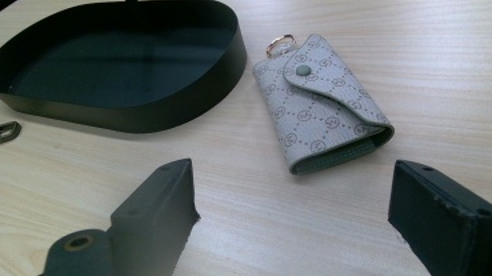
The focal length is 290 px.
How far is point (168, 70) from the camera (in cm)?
27.8
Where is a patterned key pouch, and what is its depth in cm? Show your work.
Location: (322, 112)
Edges: (271, 115), (357, 83)
Span in pixels = √((357 - 271)² + (115 - 83)²) = 92 px
True span ≈ 5.9 cm
Distance from the camera = focal length × true span / span in pixels = 290 × 5.9 / 92 = 18.6 cm
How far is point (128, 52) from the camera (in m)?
0.31
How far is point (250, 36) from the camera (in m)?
0.29
